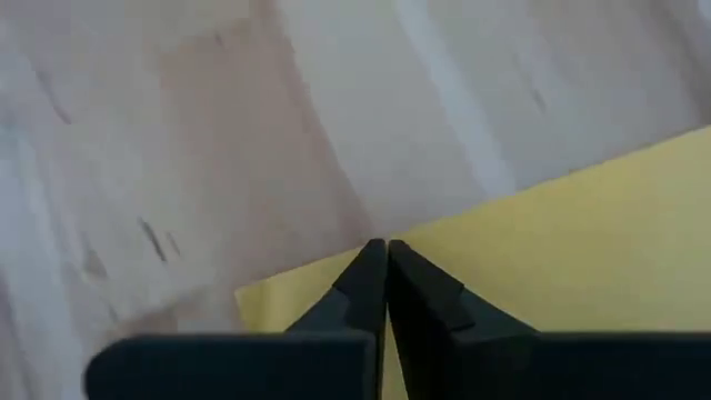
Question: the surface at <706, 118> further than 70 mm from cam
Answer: yes

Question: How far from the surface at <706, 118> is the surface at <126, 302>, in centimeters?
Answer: 18.5 cm

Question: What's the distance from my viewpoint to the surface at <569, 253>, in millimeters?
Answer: 106 mm

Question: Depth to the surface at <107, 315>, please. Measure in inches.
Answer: 4.4 in

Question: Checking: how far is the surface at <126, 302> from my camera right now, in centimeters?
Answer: 11.3 cm

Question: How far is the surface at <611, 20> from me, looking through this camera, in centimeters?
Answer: 11.2 cm

